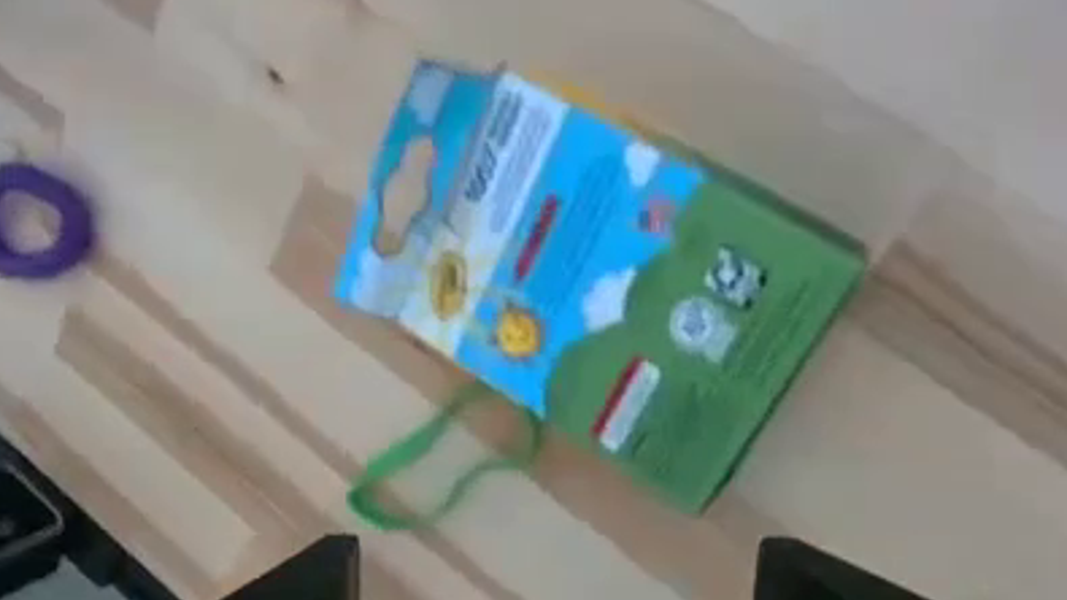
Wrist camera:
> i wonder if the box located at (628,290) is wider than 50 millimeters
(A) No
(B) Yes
(B) Yes
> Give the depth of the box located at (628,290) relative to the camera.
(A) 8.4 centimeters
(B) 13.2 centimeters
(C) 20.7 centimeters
(C) 20.7 centimeters
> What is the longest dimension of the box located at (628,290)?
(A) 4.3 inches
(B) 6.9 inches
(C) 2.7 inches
(A) 4.3 inches
